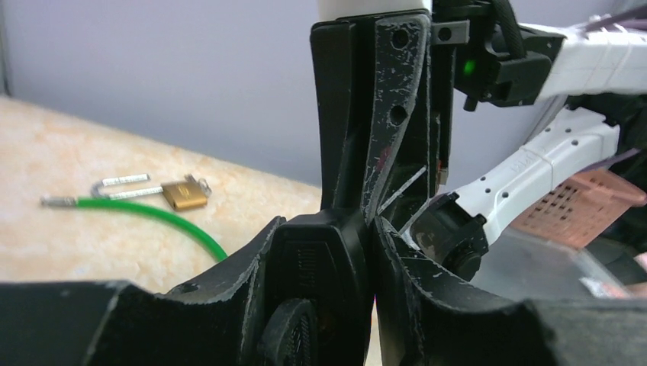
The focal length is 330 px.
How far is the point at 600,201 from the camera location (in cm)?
71.5

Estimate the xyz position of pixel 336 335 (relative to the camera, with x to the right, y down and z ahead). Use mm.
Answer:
(2, 46, 99)

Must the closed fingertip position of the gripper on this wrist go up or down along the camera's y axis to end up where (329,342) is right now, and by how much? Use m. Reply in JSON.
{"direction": "down", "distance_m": 0.030}

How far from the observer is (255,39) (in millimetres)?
579

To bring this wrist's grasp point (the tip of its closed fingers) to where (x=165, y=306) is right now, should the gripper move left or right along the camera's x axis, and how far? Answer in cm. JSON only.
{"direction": "left", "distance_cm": 2.0}

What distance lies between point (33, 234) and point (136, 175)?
15.4 cm

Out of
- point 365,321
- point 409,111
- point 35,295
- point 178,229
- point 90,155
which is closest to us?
point 35,295

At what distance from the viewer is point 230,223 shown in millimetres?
469

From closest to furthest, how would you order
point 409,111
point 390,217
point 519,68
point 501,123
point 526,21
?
point 409,111, point 390,217, point 519,68, point 526,21, point 501,123

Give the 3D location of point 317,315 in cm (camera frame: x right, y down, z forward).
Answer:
(-0.3, 4.0, 9.9)

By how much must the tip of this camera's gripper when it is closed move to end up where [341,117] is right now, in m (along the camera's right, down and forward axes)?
(0.006, -0.052, 0.013)

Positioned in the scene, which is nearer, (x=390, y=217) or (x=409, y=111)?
(x=409, y=111)

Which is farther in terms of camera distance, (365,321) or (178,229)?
(178,229)

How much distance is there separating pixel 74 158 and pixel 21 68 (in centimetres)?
30.5

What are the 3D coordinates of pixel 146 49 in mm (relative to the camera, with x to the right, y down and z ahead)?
(-330, -242, 590)

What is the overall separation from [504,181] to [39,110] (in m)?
0.721

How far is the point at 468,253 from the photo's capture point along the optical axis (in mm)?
392

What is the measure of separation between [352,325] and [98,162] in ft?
1.716

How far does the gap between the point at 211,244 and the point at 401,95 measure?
34.8cm

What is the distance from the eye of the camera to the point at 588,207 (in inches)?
28.55

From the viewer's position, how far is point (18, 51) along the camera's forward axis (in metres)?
0.596

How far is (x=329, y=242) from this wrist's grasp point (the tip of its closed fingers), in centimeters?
4.9

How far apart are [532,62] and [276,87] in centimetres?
46.5

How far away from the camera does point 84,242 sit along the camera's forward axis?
36.1 centimetres

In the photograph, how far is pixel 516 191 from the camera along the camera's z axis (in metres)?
0.389

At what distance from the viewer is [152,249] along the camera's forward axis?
38.6 cm
